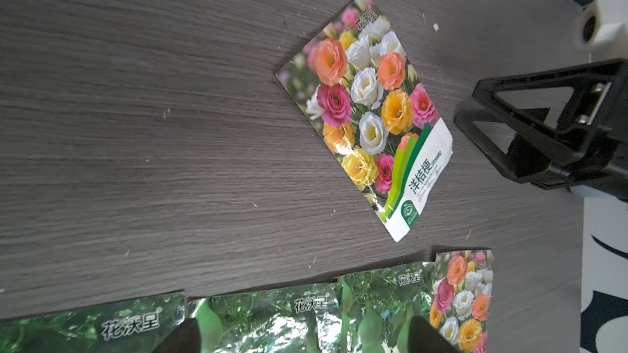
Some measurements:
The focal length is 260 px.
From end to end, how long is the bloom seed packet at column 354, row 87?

about 164 mm

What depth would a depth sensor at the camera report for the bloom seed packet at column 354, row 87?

about 205 mm

